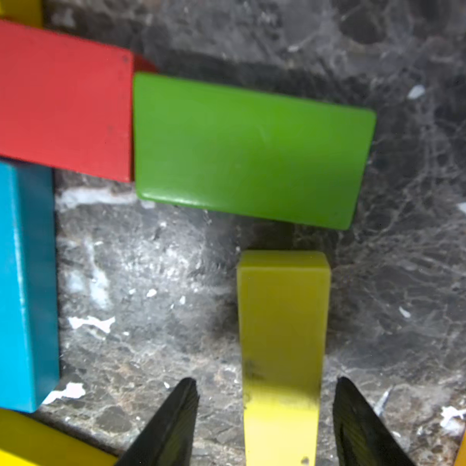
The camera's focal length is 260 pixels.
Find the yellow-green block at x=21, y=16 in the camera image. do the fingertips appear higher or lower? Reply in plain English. In the camera image, the fingertips appear lower than the yellow-green block at x=21, y=16.
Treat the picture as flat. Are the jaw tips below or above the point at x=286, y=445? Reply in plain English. In the picture, the jaw tips are above the point at x=286, y=445.
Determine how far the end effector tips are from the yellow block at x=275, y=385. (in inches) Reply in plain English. Measured from the fingertips, the yellow block at x=275, y=385 is 0.4in away.
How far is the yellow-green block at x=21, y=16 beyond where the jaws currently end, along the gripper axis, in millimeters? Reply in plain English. Depth-wise, along the approach, the yellow-green block at x=21, y=16 lies in front of the fingers by 19mm.
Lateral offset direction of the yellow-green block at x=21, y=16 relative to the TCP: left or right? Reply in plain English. To center on the yellow-green block at x=21, y=16, the arm must translate left.
